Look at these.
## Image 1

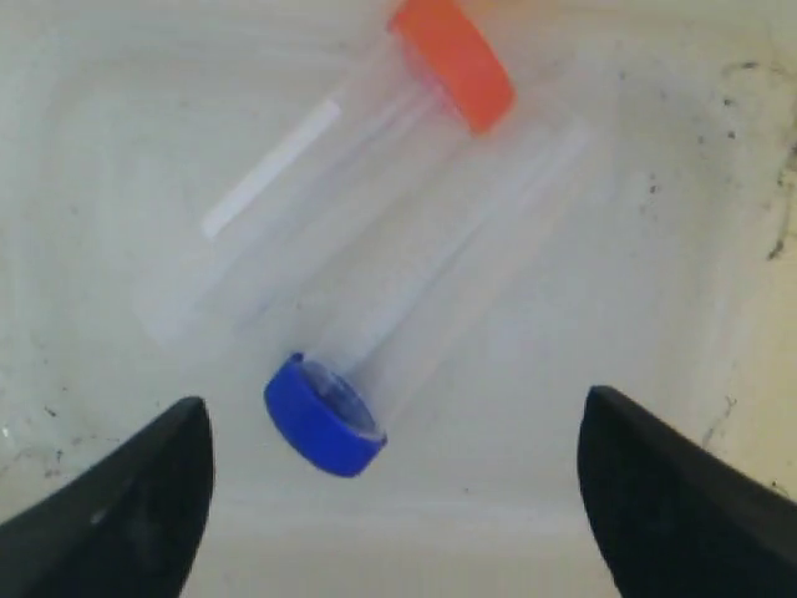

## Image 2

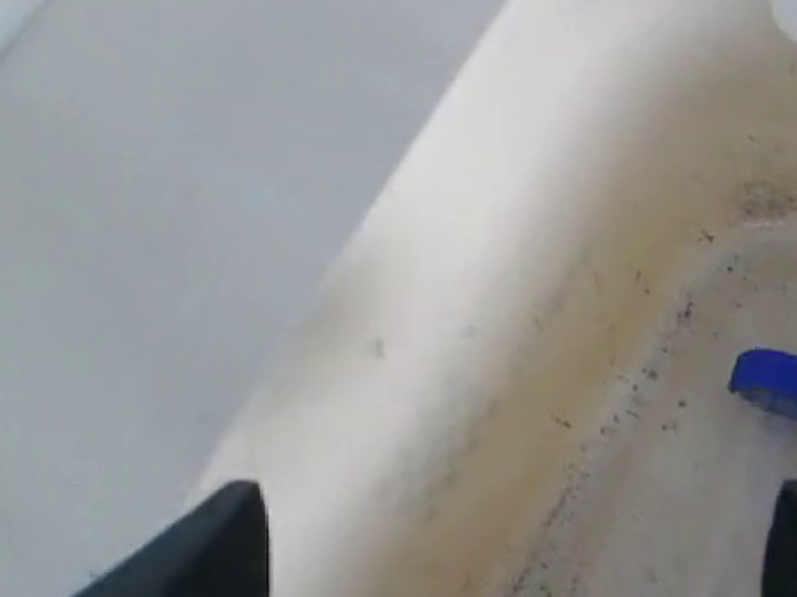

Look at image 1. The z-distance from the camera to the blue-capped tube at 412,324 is 17 centimeters.
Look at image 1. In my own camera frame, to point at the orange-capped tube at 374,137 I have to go up.
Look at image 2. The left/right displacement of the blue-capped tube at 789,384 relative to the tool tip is 9 centimeters right.
